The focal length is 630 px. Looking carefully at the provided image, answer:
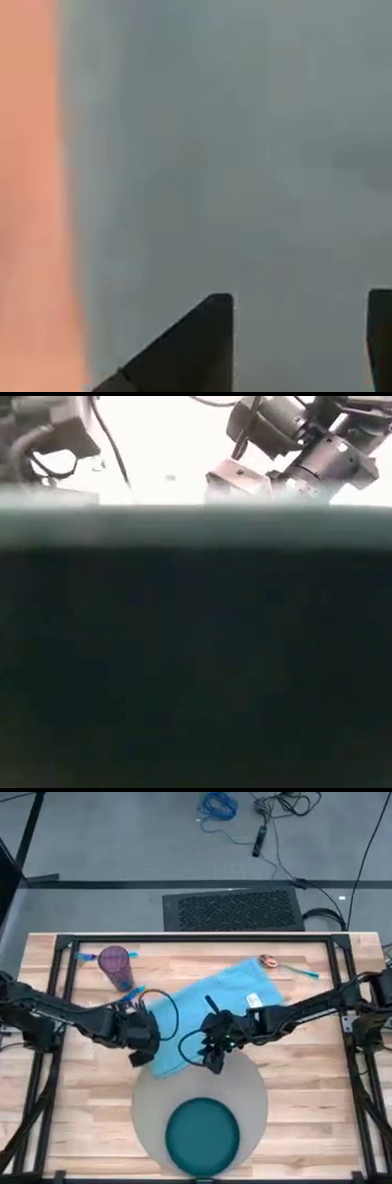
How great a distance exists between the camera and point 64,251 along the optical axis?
0.19m

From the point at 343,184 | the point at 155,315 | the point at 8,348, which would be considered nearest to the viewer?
the point at 343,184

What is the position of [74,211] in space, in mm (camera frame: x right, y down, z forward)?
(-35, 5, 188)

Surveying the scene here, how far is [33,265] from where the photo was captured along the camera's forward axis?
0.19 metres

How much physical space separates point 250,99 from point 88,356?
8.7cm

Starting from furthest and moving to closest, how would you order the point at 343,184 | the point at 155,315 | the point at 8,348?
1. the point at 8,348
2. the point at 155,315
3. the point at 343,184

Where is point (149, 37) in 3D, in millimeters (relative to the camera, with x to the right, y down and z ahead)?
(-13, -45, 179)

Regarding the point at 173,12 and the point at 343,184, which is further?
the point at 173,12

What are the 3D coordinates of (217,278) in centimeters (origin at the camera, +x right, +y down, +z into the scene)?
(0.6, 2.2, 16.9)

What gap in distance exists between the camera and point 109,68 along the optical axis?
0.18 meters

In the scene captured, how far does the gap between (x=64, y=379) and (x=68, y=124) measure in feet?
0.25

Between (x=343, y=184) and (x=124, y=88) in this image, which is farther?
(x=124, y=88)

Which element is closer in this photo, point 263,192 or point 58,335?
point 263,192

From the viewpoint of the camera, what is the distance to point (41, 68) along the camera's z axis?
194mm

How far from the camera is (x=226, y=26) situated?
17.0cm

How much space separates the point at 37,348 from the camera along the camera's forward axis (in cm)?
19.1

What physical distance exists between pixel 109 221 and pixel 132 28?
0.06 m

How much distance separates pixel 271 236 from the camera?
16.3 cm

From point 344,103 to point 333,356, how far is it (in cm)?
6.4

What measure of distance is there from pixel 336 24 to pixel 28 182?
0.10 m

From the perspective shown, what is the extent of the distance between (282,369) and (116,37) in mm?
104

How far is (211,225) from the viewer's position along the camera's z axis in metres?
0.17

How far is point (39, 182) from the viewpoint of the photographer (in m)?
0.19
